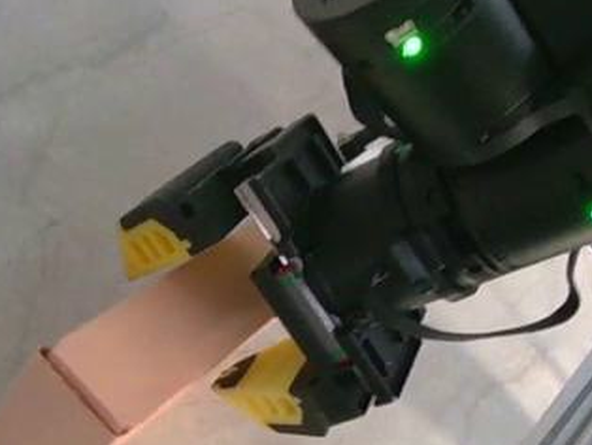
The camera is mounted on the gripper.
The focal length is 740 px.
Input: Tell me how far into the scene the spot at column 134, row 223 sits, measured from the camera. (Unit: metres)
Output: 0.288 metres
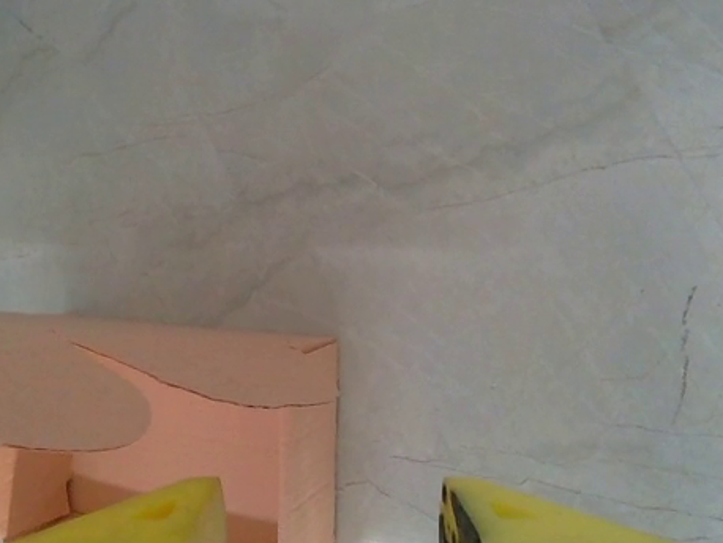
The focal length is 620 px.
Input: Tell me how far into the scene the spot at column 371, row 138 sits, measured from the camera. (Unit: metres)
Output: 0.241 metres
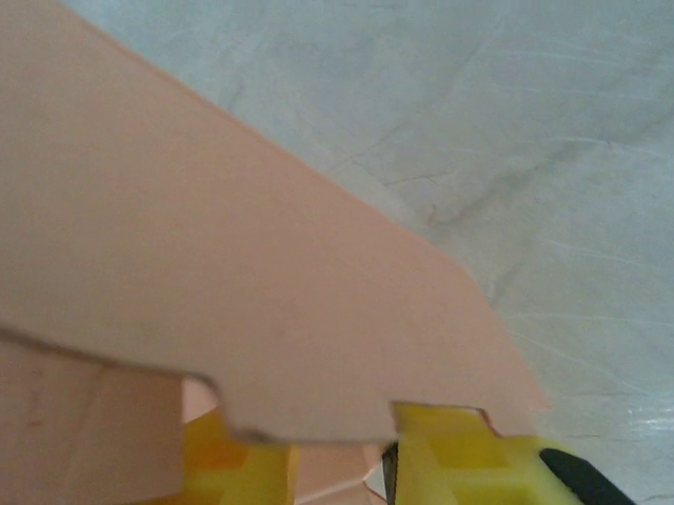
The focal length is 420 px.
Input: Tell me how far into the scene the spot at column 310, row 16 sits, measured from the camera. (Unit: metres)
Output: 0.163 metres
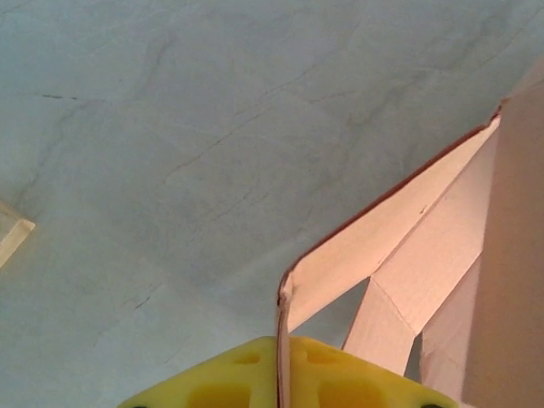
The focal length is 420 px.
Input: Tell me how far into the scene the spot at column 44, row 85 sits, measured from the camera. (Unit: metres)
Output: 0.217 metres
